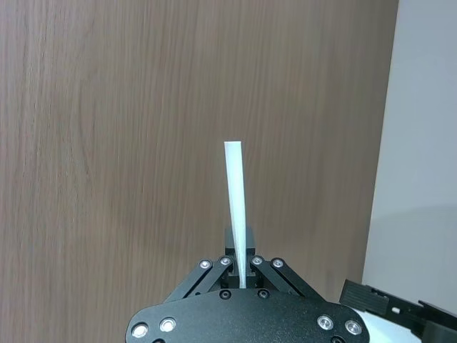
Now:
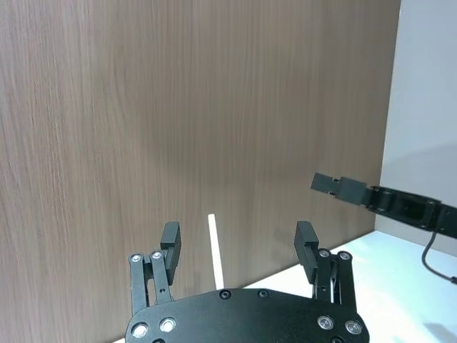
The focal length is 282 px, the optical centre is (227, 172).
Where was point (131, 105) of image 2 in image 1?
[100, 152]
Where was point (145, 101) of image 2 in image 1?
[120, 147]
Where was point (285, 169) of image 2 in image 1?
[282, 232]
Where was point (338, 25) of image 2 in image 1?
[342, 73]
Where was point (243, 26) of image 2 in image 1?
[251, 62]
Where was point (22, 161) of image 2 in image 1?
out of view
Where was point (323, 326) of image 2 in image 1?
on the gripper
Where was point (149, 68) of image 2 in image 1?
[131, 102]
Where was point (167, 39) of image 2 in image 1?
[160, 66]
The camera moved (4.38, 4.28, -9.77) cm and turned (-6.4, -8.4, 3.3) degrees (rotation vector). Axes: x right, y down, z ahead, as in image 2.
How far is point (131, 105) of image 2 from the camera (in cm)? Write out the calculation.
In image 1: (100, 152)
Lens distortion: small
With the camera's turn undone = (100, 152) rotated by (6.4, 8.4, -3.3) degrees = (144, 128)
Shift in y = 128 − 105 = 23 px
Pixels from centre = 128 − 172 = -44 px
Depth = (focal length × move down − pixels from centre × move ahead) / shift = (282 × 4.28 − (-44) × (-9.77)) / 23 = (1206.96 − 429.88) / 23 = 777.08 / 23 = 33.8 cm
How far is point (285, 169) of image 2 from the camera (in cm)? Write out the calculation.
In image 1: (282, 232)
Lens distortion: small
With the camera's turn undone = (282, 232) rotated by (6.4, 8.4, -3.3) degrees = (328, 197)
Shift in x = 328 − 285 = 43 px
Pixels from centre = 328 − 227 = 101 px
Depth = (focal length × move right − pixels from centre × move ahead) / shift = (282 × 4.38 − 101 × (-9.77)) / 43 = (1235.16 − (-986.77)) / 43 = 2221.93 / 43 = 51.7 cm
